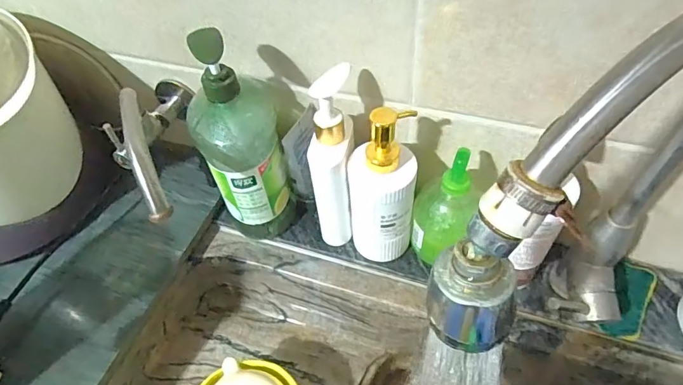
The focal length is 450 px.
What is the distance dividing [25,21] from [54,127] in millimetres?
133

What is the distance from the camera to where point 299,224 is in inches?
24.00

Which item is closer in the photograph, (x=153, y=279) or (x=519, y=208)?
(x=519, y=208)

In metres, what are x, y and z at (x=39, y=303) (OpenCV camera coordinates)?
(-0.381, 0.140, 0.567)

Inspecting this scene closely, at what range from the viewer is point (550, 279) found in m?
0.536

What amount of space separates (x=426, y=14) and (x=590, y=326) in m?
0.385

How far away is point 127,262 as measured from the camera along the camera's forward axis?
0.589m

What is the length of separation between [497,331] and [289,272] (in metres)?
0.361

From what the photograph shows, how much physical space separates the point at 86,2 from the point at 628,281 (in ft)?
2.410

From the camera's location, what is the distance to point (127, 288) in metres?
0.563

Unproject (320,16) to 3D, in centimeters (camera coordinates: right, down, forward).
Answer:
(-2.1, -17.4, 44.5)

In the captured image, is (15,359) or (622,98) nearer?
(622,98)

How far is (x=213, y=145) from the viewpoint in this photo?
0.473 metres

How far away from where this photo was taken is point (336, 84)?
43.6cm

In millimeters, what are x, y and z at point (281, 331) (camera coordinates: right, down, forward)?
(-82, 191, 618)

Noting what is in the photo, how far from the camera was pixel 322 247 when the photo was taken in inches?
23.34

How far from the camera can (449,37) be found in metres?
0.419

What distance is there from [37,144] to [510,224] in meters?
0.597

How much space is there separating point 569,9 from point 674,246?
322 millimetres

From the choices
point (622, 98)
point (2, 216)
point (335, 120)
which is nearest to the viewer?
point (622, 98)

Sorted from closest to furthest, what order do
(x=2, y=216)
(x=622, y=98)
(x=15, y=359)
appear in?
(x=622, y=98)
(x=15, y=359)
(x=2, y=216)

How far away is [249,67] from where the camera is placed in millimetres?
526

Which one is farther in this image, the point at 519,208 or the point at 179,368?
the point at 179,368
